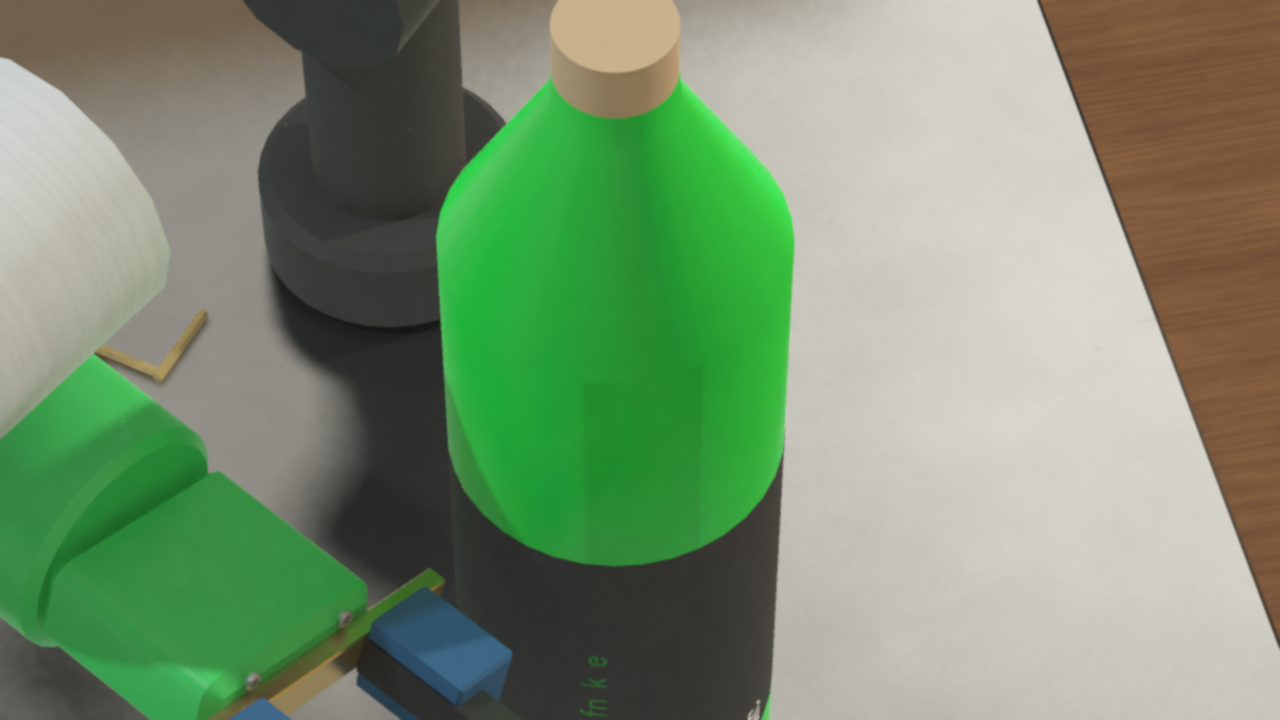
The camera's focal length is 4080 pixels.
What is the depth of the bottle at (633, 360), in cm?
101.7
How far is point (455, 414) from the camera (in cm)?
103.0
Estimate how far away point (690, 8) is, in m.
1.361
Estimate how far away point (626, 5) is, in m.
0.942
